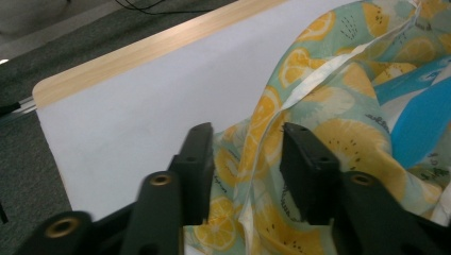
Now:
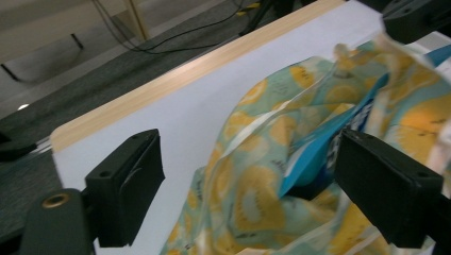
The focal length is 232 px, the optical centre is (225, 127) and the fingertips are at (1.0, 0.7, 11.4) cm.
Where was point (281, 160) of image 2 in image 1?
[380, 117]
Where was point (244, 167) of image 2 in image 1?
[318, 121]
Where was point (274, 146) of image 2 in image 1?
[361, 97]
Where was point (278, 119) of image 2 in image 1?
[351, 67]
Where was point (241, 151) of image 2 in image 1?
[308, 101]
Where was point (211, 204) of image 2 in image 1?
[255, 171]
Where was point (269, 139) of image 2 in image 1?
[348, 89]
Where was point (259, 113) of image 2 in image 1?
[323, 56]
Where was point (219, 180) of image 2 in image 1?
[270, 140]
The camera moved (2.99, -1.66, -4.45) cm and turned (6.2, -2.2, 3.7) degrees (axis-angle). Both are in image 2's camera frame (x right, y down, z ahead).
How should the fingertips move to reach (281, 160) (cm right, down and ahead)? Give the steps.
Match in image 1: (380, 117)
Lens distortion: small
With the camera's turn undone = (380, 117) rotated by (-6.2, 2.2, -3.7) degrees = (393, 132)
Parallax in x = 393 - 281 = 112 px
Pixels from centre = 393 - 225 = 168 px
Depth = (focal length × move right - pixels from centre × move ahead) / parallax = (232 × 2.99 - 168 × (-4.45)) / 112 = (693.68 - (-747.6)) / 112 = 1441.28 / 112 = 12.9 cm
Right of the camera = (x - centre x) × depth / focal length = (281 - 225) × 12.9 / 232 = 3.1 cm
Down from the camera = (y - centre y) × depth / focal length = (160 - 127) × 12.9 / 232 = 1.8 cm
From the fingertips = (right, down, depth) - fingertips = (3.1, 1.8, 12.9) - (1.0, 0.7, 11.4) = (2.1, 1.1, 1.5) cm
Would closing now pinch that exact spot? maybe
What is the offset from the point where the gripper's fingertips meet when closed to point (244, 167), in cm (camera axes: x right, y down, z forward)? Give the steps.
Match in image 1: (318, 121)
Lens distortion: small
With the camera's turn undone = (318, 121) rotated by (-6.2, 2.2, -3.7) degrees = (329, 140)
Parallax in x = 329 - 244 = 85 px
Pixels from centre = 329 - 225 = 104 px
Depth = (focal length × move right - pixels from centre × move ahead) / parallax = (232 × 2.99 - 104 × (-4.45)) / 85 = (693.68 - (-462.8)) / 85 = 1156.48 / 85 = 13.6 cm
Right of the camera = (x - centre x) × depth / focal length = (244 - 225) × 13.6 / 232 = 1.1 cm
Down from the camera = (y - centre y) × depth / focal length = (167 - 127) × 13.6 / 232 = 2.3 cm
From the fingertips = (right, down, depth) - fingertips = (1.1, 2.3, 13.6) - (1.0, 0.7, 11.4) = (0.1, 1.6, 2.2) cm
Would closing now pinch that exact spot? no
